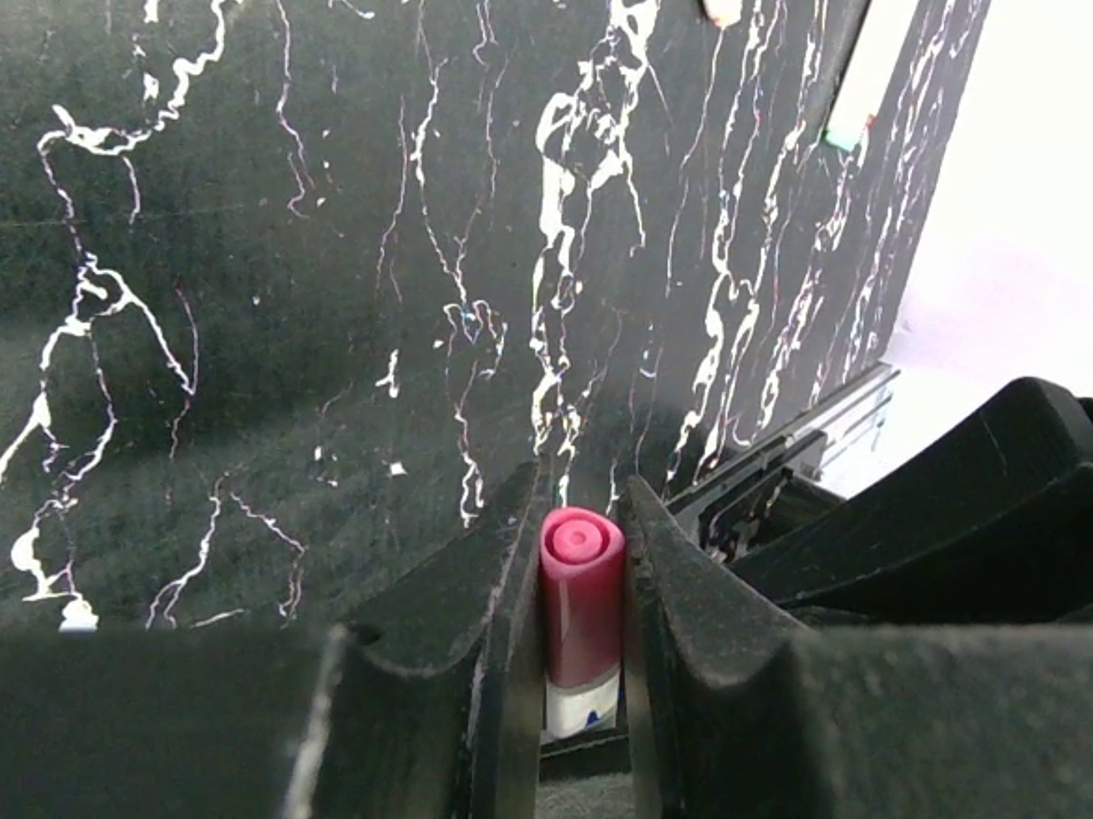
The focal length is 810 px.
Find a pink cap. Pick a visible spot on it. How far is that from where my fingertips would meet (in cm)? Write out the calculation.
Where the fingertips would meet: pixel (582, 481), depth ≈ 14.9 cm
Pink cap: pixel (582, 540), depth ≈ 11.2 cm
Ahead = object depth − fingertip depth = 11.2 − 14.9 = -3.7 cm
Right of the fingertips ≈ 0.0 cm
Down from the fingertips ≈ 0.4 cm
Straight-line distance = √(ahead² + right² + down²) = √((-3.7)² + 0.0² + 0.4²) = 3.7 cm
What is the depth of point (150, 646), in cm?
3.3
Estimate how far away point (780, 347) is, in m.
0.517
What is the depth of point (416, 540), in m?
0.282
